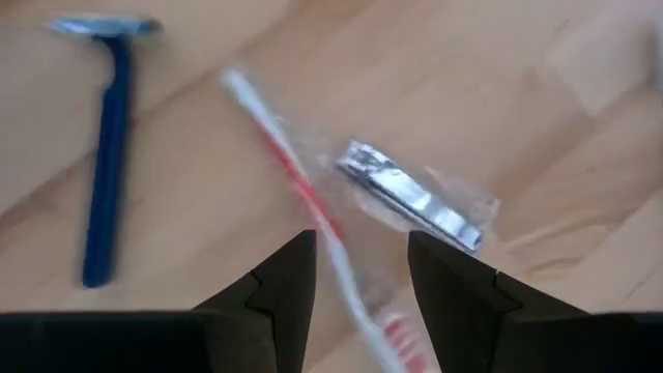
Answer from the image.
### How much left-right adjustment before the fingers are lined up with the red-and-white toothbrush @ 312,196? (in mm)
left: 20 millimetres

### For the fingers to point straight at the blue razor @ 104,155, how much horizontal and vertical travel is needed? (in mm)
left: 107 millimetres, up: 21 millimetres

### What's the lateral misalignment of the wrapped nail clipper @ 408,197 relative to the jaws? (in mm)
right: 22 millimetres

